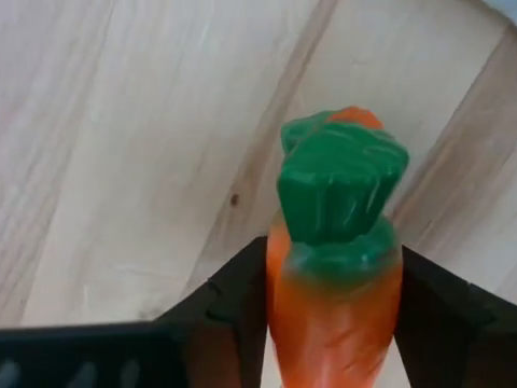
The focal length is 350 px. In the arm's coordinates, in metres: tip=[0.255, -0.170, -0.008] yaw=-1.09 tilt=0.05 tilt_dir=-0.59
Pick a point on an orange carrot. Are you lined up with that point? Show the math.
Orange carrot: at (333, 302)
Where the gripper would land: (333, 258)
Offset right in the image ≈ -0.005 m
Offset up in the image ≈ 0.012 m (measured in the arm's xy plane; from this camera angle, the point appears below the landing spot)
Image right, in the arm's axes = (cos(yaw), sin(yaw)) = (cos(-1.09), sin(-1.09)) = (0.462, -0.887)
Image up, in the arm's axes = (-sin(yaw), cos(yaw)) = (0.887, 0.462)
Move = offset right · image right + offset up · image up = -0.005 · (0.462, -0.887) + 0.012 · (0.887, 0.462) = (0.008, 0.010) m
Target = tip + move = (0.255, -0.170) + (0.008, 0.010) = (0.263, -0.160) m
Length of the move = √(0.008² + 0.010²) = 0.013 m
Lined up (within 0.02 m)? 0.013 < 0.02, so yes
